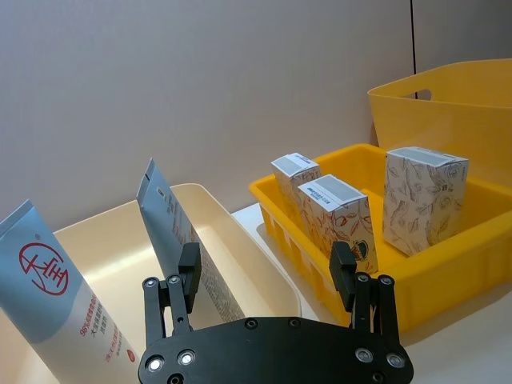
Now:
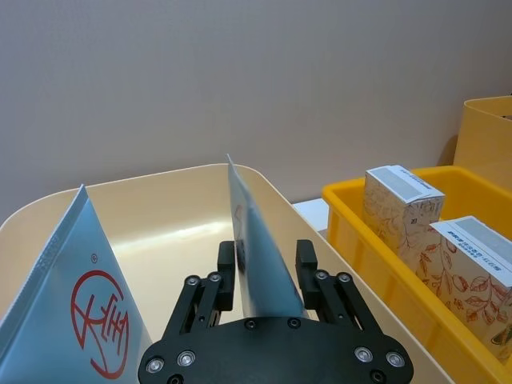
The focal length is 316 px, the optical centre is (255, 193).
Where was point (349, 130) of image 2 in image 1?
[275, 137]
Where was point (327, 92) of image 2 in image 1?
[245, 112]
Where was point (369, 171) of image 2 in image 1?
[272, 162]
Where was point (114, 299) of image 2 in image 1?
[55, 260]
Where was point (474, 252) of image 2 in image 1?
[319, 196]
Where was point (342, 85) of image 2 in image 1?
[255, 103]
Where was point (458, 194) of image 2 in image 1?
[367, 166]
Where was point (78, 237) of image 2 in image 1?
[24, 224]
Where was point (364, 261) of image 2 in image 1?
[279, 230]
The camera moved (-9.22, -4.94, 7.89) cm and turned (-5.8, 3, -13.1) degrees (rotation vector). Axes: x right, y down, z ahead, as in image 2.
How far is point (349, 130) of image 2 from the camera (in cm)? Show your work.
Match in image 1: (275, 137)
Lens distortion: small
Corrected for the turn = (275, 137) rotated by (5.8, -3, 13.1) degrees = (275, 108)
Shift in x = 275 - 349 = -74 px
Pixels from centre = 275 - 255 = 20 px
Depth = (focal length * move right - pixels from centre * move ahead) / shift = (316 * (-9.22) - 20 * 7.89) / (-74) = (-2913.52 - 157.8) / (-74) = -3071.32 / (-74) = 41.5 cm
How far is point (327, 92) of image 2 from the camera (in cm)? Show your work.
Match in image 1: (245, 112)
Lens distortion: small
Corrected for the turn = (245, 112) rotated by (5.8, -3, 13.1) degrees = (251, 75)
Shift in x = 251 - 327 = -76 px
Pixels from centre = 251 - 255 = -4 px
Depth = (focal length * move right - pixels from centre * move ahead) / shift = (316 * (-9.22) - (-4) * 7.89) / (-76) = (-2913.52 - (-31.56)) / (-76) = -2881.96 / (-76) = 37.9 cm
